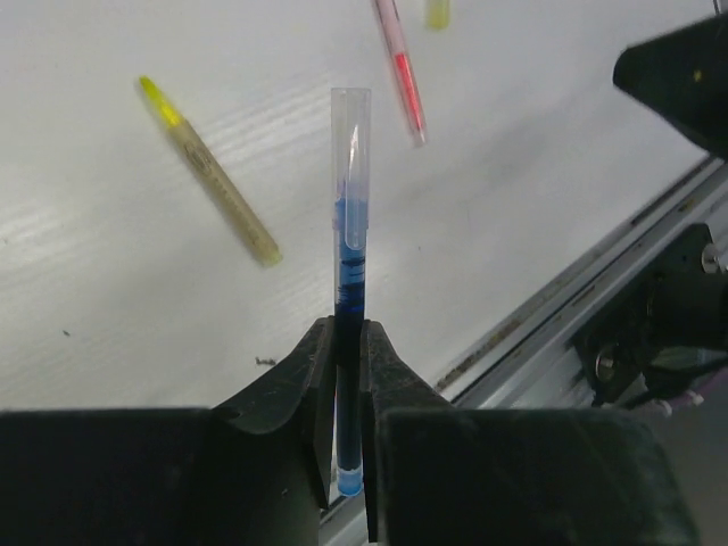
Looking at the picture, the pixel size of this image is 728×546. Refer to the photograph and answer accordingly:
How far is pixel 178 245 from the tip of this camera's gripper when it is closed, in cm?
11.3

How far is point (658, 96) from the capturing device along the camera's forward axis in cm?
16.8

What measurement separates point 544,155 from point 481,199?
7.0cm

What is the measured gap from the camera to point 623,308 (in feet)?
1.18

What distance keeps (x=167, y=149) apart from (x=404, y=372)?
175mm

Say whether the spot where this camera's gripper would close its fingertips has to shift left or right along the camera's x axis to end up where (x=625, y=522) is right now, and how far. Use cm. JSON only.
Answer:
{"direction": "right", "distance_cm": 2.3}

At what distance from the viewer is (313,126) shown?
0.24 meters

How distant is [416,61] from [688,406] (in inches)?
15.81

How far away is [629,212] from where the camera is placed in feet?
1.23

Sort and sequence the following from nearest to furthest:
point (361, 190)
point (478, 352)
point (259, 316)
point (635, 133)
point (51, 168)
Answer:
point (361, 190) < point (51, 168) < point (259, 316) < point (478, 352) < point (635, 133)

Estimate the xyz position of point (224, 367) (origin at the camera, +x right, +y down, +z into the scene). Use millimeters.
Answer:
(-73, 45, 228)

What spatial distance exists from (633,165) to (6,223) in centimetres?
42.9

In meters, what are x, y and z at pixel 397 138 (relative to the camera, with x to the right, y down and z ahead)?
(0.018, -0.085, 0.269)

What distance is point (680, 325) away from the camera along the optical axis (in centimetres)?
34.6

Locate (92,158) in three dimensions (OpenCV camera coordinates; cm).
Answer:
(-12.3, -5.4, 19.8)

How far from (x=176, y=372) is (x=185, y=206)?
81 mm

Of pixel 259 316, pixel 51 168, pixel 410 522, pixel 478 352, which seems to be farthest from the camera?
pixel 478 352

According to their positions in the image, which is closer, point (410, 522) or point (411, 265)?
point (410, 522)

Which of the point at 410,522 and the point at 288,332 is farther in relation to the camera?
the point at 288,332

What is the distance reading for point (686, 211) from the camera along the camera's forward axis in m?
0.41

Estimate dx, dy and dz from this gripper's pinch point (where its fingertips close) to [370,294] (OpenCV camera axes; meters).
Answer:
(0.008, -0.008, 0.115)

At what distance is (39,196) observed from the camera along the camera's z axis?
0.622ft

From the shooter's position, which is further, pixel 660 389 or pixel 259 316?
pixel 660 389

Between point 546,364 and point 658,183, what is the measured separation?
202 millimetres

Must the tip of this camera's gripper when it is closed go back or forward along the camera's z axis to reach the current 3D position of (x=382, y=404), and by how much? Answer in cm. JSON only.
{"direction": "back", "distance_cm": 7.0}

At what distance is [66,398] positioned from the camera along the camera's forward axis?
0.20 m

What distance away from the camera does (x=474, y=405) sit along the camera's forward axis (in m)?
0.30
